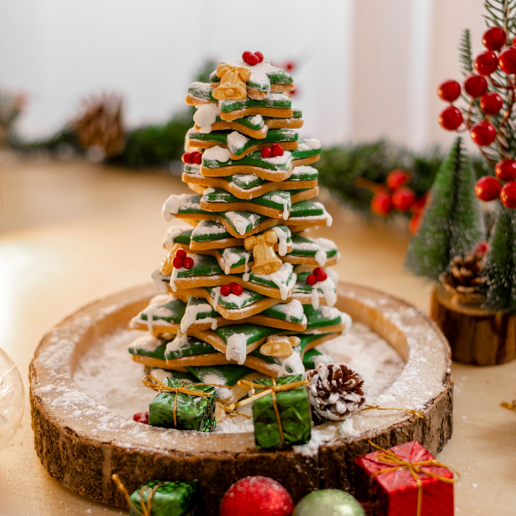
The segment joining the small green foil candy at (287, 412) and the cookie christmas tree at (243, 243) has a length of 123 mm.
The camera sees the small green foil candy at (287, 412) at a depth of 516 mm.
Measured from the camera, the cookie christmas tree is 589 mm away.
